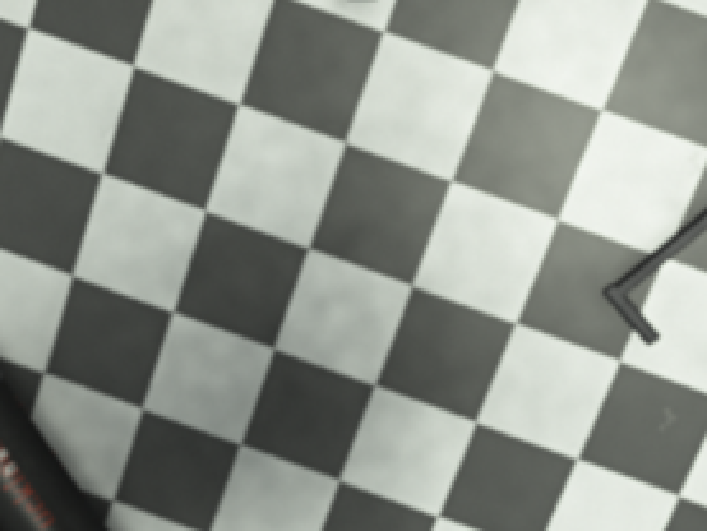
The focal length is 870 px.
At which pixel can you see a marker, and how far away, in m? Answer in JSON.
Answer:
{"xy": [39, 514], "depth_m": 0.168}

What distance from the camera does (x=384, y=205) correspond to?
0.173m

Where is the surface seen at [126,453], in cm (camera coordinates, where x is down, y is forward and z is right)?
(4.0, 18.3, -4.8)

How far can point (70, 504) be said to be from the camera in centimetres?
17.3

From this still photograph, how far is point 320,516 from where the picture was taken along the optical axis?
0.598 ft

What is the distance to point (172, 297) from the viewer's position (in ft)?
0.584

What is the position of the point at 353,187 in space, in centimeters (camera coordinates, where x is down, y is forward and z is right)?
(-1.5, 17.3, 0.0)

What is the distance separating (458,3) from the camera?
16.7cm

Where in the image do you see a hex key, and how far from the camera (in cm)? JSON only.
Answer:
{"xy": [672, 248], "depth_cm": 16.7}

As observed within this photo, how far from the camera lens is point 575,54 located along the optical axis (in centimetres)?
16.7

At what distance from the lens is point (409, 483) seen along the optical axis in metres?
0.180

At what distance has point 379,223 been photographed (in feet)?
0.568
